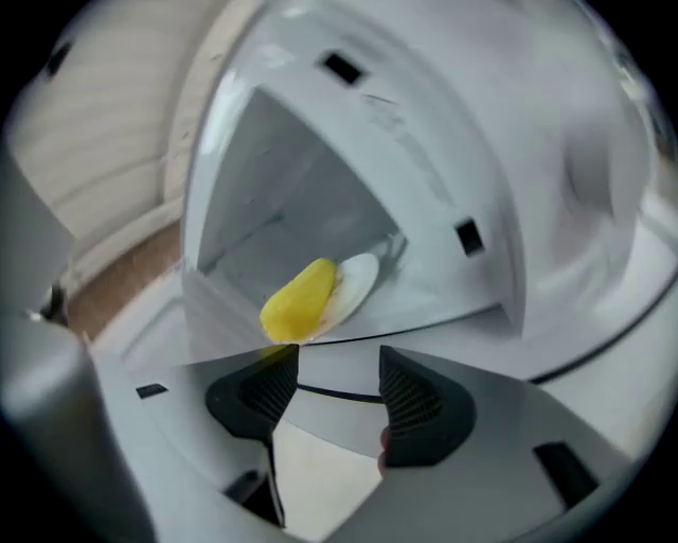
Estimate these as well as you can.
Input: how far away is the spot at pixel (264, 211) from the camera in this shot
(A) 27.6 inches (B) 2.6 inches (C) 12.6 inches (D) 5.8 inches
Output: C
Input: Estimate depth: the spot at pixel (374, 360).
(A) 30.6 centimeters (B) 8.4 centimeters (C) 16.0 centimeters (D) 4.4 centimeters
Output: C
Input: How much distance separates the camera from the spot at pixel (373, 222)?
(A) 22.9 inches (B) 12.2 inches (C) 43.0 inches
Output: B
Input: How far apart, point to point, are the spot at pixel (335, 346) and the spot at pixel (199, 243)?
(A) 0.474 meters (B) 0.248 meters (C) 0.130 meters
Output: B
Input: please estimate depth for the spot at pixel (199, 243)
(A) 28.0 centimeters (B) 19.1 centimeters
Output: B
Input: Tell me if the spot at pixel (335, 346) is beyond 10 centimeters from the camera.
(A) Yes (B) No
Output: A
